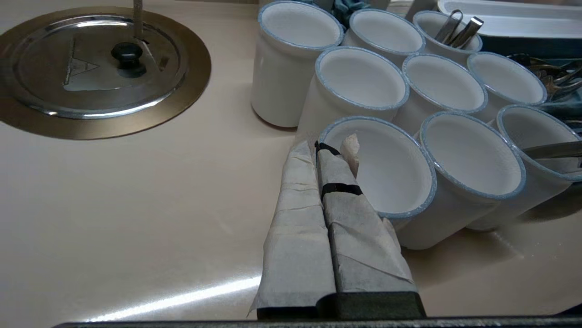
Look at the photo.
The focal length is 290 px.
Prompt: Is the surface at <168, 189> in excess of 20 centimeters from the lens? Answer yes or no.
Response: yes

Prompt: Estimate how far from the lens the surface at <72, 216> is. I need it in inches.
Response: 11.9

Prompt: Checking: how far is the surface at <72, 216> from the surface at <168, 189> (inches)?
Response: 3.8

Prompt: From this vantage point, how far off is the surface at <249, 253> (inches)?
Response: 12.5

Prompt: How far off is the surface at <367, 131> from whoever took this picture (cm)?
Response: 25.0

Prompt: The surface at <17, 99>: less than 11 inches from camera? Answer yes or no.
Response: no

